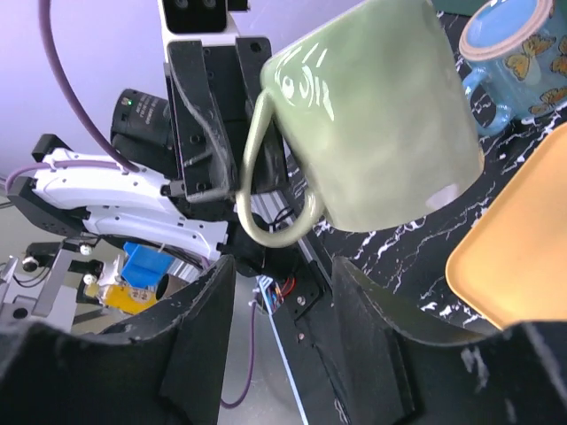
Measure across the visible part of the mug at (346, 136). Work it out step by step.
Actual size ~ 8.5 cm
Edges: (312, 32), (376, 229)
Size in the image = sqrt((376 - 312)**2 + (229 - 32)**2) = 207 px
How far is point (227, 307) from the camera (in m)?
0.128
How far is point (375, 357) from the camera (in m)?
0.077
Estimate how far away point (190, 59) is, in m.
0.207
